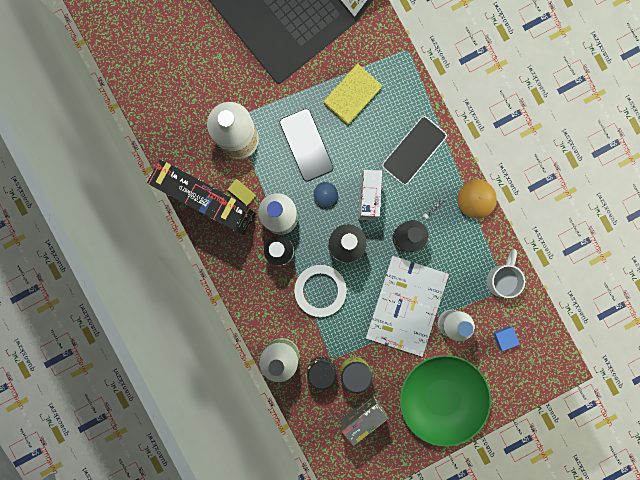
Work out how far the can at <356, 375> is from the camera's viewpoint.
The distance from the camera to the can at <356, 375> is 2.18m.

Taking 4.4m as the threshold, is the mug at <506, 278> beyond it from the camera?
No.

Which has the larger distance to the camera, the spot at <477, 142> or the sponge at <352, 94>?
Of the spot at <477, 142> and the sponge at <352, 94>, the more distant from the viewpoint is the spot at <477, 142>.

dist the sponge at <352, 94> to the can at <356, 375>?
A string stretched from the sponge at <352, 94> to the can at <356, 375> would measure 0.60m.

